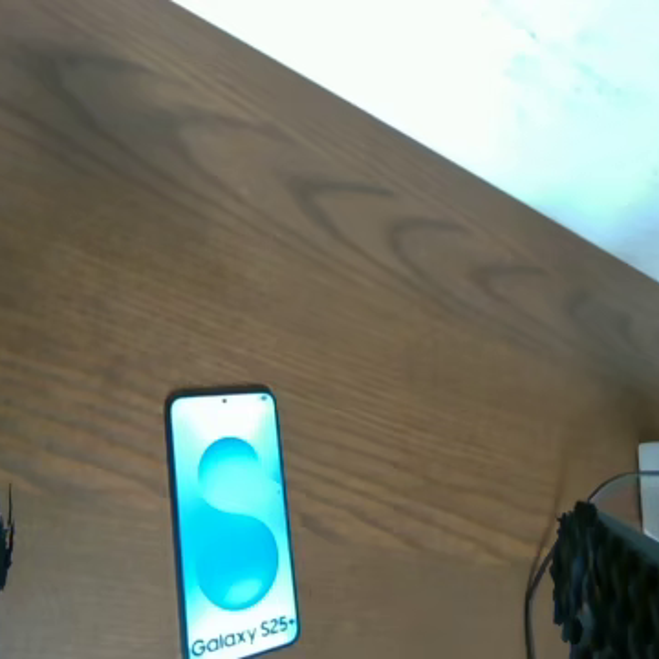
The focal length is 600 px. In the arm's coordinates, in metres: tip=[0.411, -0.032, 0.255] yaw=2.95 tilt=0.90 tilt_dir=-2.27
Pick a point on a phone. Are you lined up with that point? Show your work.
Phone: pixel (229, 502)
Going straight down, the gripper lands at: (11, 519)
Error right in the picture ~ 0.122 m
Error up in the picture ~ 0.011 m
Picture right, in the arm's axes = (cos(yaw), sin(yaw)) = (cos(2.95), sin(2.95)) = (-0.982, 0.190)
Picture up, in the arm's axes = (-sin(yaw), cos(yaw)) = (-0.190, -0.982)
Move = error right * picture right + error up * picture up = 0.122 * (-0.982, 0.190) + 0.011 * (-0.190, -0.982) = (-0.122, 0.012) m
Goal = tip + move = (0.411, -0.032) + (-0.122, 0.012) = (0.289, -0.020) m
Distance to move = sqrt((-0.122)**2 + 0.012**2) = 0.123 m
Lined up (within 0.02 m)? 0.123 >= 0.02, so no
